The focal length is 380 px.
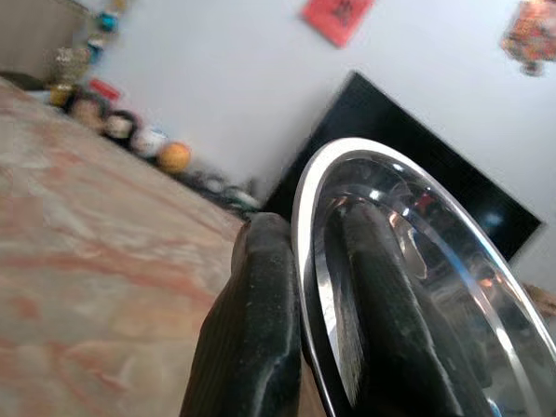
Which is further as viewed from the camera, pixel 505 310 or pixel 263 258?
pixel 505 310

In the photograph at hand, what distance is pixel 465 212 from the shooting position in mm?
183

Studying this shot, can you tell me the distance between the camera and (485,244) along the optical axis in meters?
0.181

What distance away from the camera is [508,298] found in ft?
0.576

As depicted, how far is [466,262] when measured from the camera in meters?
0.185

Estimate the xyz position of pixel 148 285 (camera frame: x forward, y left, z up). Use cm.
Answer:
(41.7, 14.3, -8.5)

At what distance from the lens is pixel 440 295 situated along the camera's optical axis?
182 millimetres

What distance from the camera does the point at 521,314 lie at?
0.171 m

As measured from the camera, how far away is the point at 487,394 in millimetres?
162

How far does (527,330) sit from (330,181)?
0.396 ft

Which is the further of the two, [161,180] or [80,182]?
[161,180]

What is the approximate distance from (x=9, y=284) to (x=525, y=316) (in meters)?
0.353

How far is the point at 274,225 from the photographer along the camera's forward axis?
9.0cm

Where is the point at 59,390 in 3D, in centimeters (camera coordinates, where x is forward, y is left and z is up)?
(24.7, 14.3, -11.9)

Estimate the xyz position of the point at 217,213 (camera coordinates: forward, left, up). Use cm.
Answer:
(80.7, 12.9, -1.1)

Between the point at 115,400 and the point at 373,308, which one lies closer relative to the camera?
the point at 373,308

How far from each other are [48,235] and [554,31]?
176.8cm

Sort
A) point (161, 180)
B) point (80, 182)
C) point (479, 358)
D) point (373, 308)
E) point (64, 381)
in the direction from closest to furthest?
point (373, 308), point (479, 358), point (64, 381), point (80, 182), point (161, 180)

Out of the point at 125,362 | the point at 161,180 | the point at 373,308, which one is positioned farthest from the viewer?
the point at 161,180

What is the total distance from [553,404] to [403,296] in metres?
0.142

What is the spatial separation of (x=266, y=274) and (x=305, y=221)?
0.025 metres

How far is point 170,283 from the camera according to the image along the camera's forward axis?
17.68 inches

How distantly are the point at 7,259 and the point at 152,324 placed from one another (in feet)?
0.443
